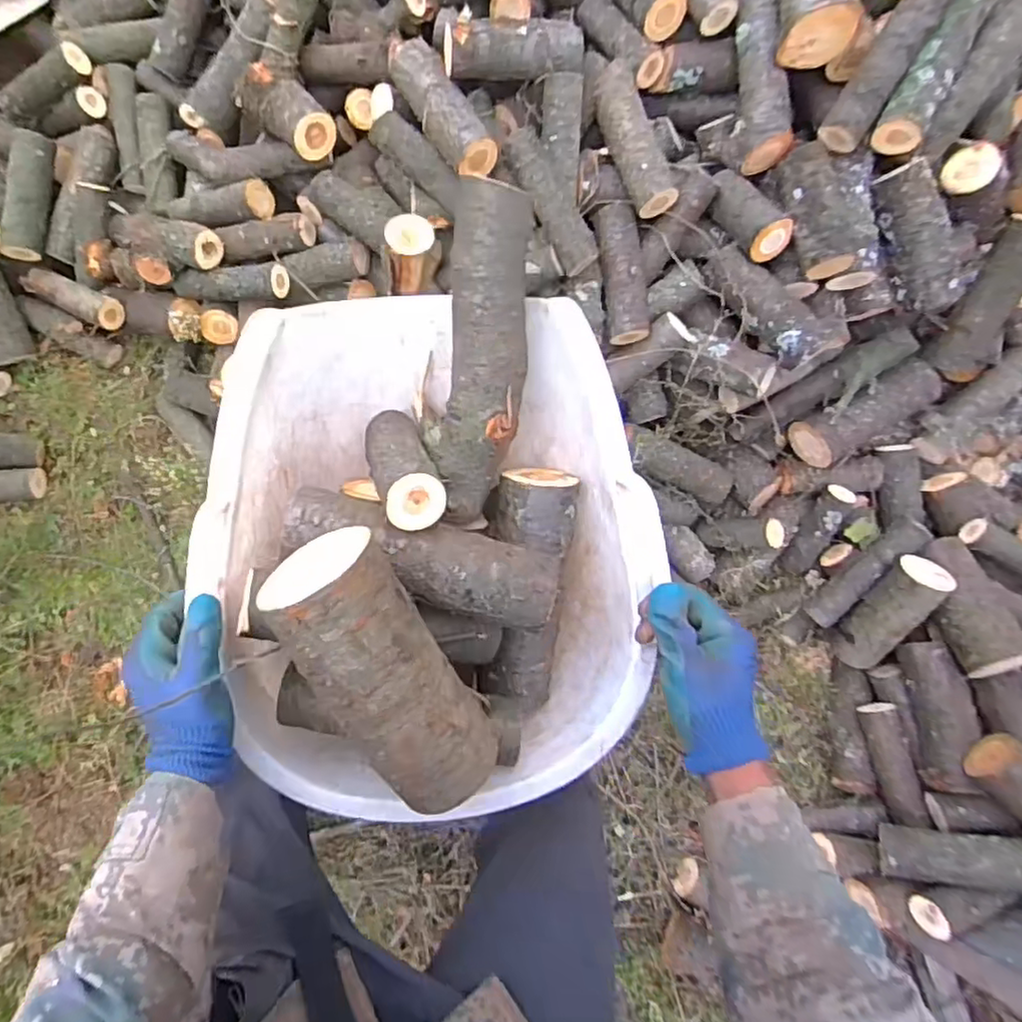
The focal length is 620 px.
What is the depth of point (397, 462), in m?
0.488
